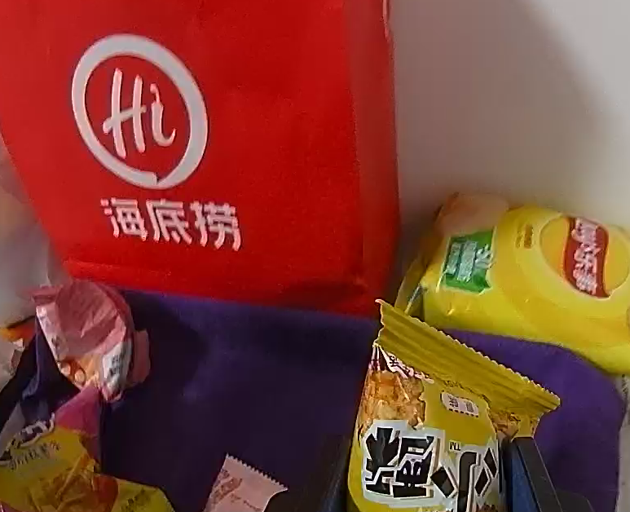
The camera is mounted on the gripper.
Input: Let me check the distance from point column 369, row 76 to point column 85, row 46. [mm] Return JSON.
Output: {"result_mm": 136}
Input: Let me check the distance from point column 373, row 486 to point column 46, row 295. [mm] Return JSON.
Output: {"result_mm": 231}
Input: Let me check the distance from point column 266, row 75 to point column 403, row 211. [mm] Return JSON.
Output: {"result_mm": 181}
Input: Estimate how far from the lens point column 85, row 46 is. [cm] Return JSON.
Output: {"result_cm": 20.7}
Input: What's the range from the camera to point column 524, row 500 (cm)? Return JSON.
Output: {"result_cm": 8.0}
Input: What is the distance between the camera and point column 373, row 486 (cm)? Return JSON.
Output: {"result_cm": 8.8}
